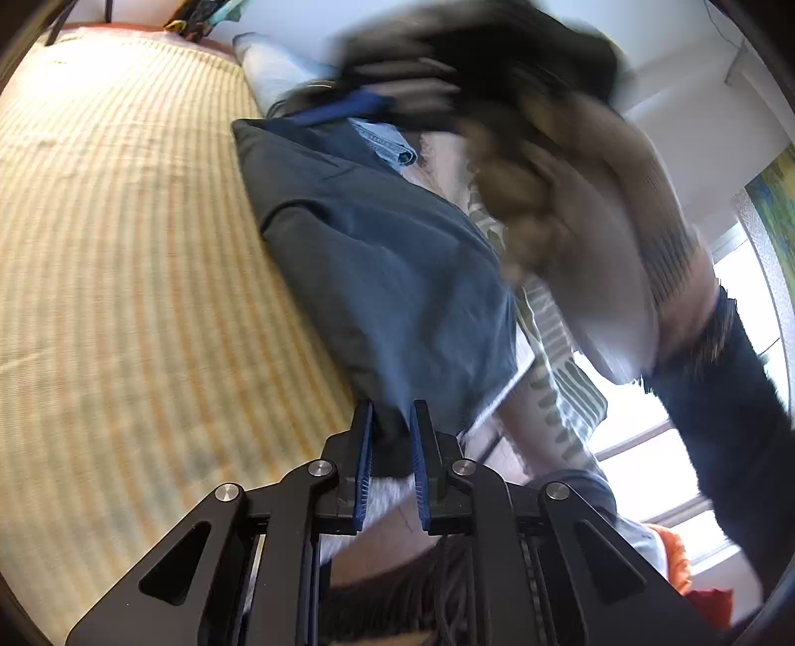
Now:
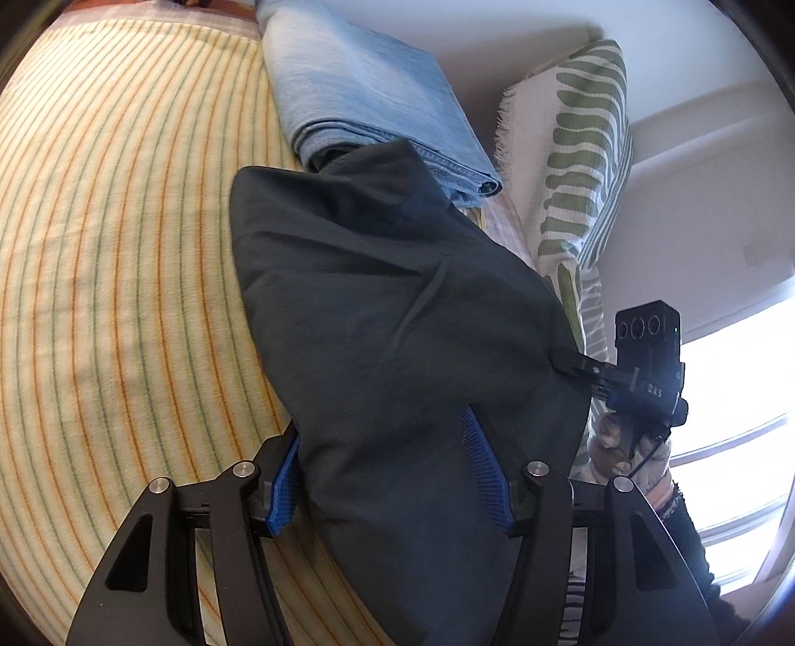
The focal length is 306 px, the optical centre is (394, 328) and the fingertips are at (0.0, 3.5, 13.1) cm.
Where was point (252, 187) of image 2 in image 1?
[246, 125]
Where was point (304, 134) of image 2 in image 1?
[276, 107]
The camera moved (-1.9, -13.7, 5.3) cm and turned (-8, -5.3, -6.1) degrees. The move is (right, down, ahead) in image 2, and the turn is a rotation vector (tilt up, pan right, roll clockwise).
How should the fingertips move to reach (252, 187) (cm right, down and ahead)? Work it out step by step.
In image 1: (246, 125)
Lens distortion: too large to triangulate
Depth ≈ 11.3 cm
Right of the camera ≈ -6.2 cm
Down from the camera ≈ -6.2 cm
From the fingertips = (right, down, depth) − fingertips = (-6.2, -6.2, 11.3) − (0.0, 3.5, 13.1) = (-6.2, -9.7, -1.8) cm
Is that point where the fingertips would close? no
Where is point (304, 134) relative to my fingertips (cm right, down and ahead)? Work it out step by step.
In image 1: (276, 107)
Lens distortion: too large to triangulate
Depth ≈ 13.8 cm
Right of the camera ≈ -4.9 cm
Down from the camera ≈ -10.6 cm
From the fingertips = (right, down, depth) − fingertips = (-4.9, -10.6, 13.8) − (0.0, 3.5, 13.1) = (-4.9, -14.1, 0.7) cm
Is that point where the fingertips would close? no
